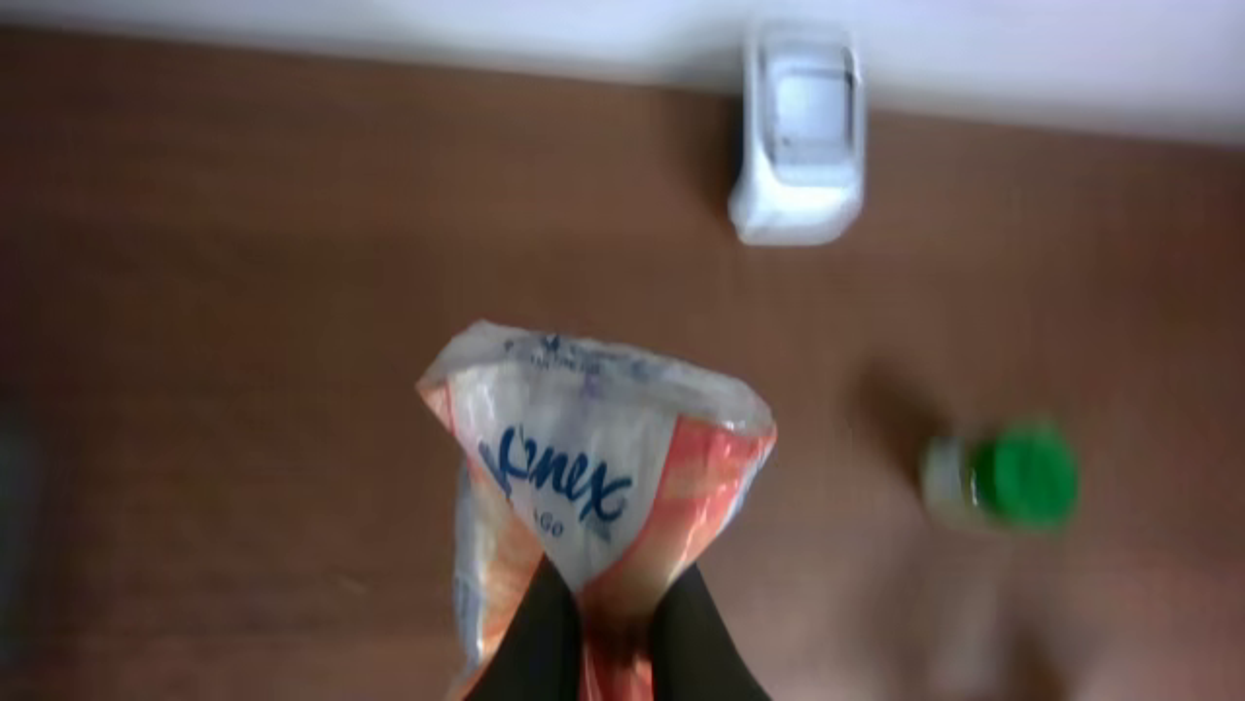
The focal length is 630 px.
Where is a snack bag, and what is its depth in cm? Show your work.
Pixel: (615, 441)
Opposite edges: (587, 341), (630, 630)
Apparent size = sqrt((630 - 587)**2 + (630 - 341)**2) = 292 px
Real size ~ 4.6 cm
Depth = focal length * real size / apparent size = 630 * 4.6 / 292 = 9.9 cm
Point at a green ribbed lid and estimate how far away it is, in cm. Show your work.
Pixel: (1022, 464)
Opposite edges: (973, 477), (1076, 477)
Apparent size = 1076 - 973 = 103 px
Real size ~ 6.9 cm
Depth = focal length * real size / apparent size = 630 * 6.9 / 103 = 42.2 cm
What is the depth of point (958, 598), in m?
0.48
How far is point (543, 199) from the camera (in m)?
0.47
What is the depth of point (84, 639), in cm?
36.6
